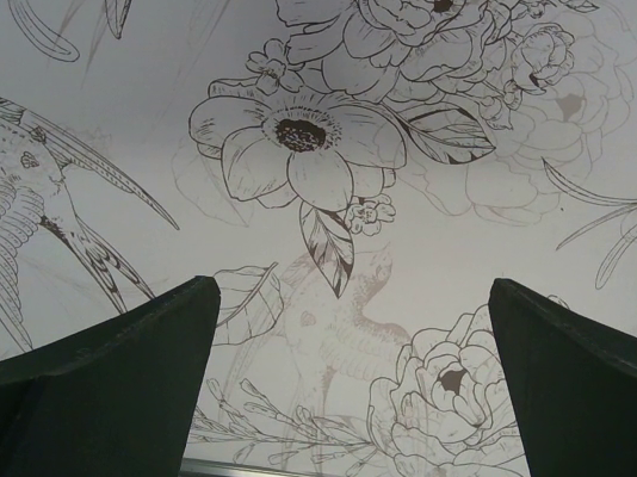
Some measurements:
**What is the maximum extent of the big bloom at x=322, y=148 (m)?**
around 0.10m

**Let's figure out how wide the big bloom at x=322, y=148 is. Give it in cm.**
The big bloom at x=322, y=148: about 5cm.

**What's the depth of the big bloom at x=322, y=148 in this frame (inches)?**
Close to 9in.

